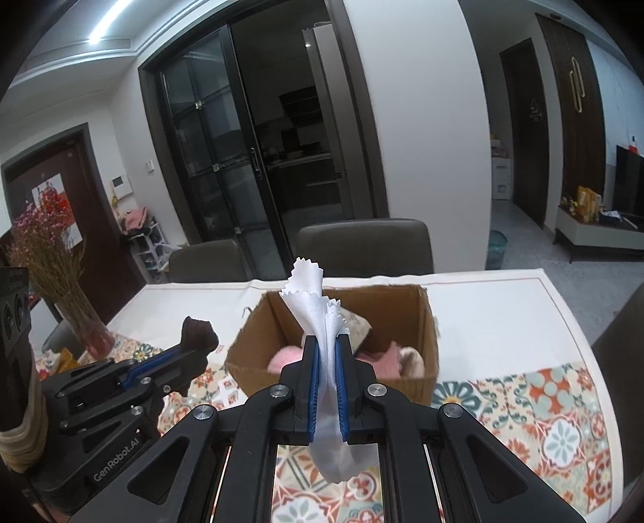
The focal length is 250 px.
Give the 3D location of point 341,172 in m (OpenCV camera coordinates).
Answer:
(0.103, -0.667, 1.487)

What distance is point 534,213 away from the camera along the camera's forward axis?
2.027 m

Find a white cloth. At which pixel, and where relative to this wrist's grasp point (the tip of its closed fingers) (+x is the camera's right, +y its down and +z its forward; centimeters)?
[312,306], offset (-0.8, -2.2, -0.3)

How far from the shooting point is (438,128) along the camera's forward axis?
0.959 meters

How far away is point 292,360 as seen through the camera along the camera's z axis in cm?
33.4

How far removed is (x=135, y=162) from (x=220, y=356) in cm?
205.0

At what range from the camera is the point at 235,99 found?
116.7 centimetres

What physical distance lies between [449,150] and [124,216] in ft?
8.020

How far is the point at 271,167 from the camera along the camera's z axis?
3.247 metres

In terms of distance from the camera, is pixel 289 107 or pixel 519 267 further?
pixel 289 107

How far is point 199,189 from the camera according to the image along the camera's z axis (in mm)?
1650

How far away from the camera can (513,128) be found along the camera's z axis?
6.632ft

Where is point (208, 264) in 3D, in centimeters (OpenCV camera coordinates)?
(-39.9, -4.2, 77.8)

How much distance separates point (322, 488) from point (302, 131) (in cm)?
383.6

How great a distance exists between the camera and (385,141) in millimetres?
1079

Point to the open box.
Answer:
(427, 322)

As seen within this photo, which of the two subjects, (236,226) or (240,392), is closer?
(240,392)

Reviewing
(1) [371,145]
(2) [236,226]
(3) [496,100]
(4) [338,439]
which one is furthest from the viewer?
(3) [496,100]

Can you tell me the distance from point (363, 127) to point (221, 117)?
3.096ft

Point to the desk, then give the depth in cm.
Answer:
[503,318], 39.3 cm
